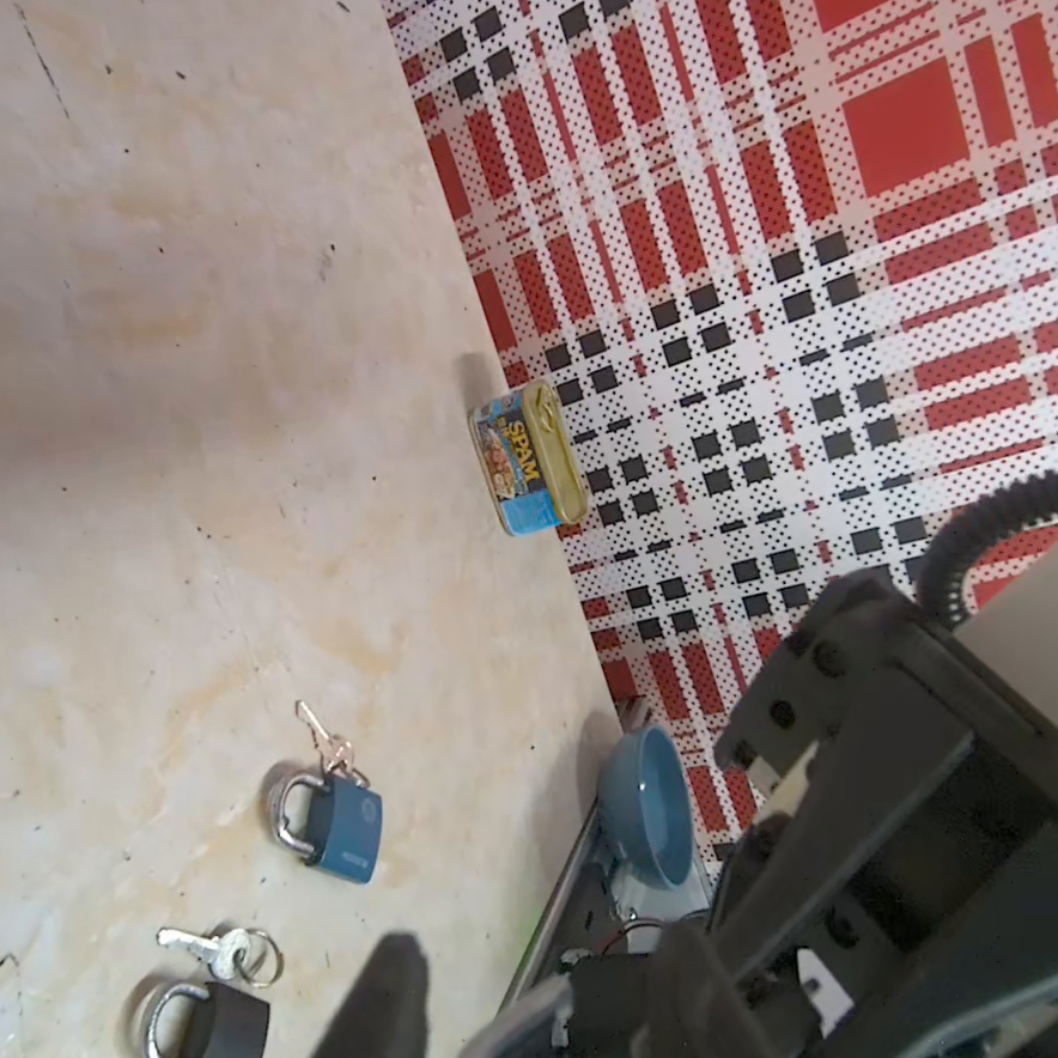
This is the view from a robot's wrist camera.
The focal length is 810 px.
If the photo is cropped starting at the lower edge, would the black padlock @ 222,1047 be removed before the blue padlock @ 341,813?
Yes
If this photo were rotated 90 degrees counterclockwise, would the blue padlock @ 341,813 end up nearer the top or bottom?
Bottom
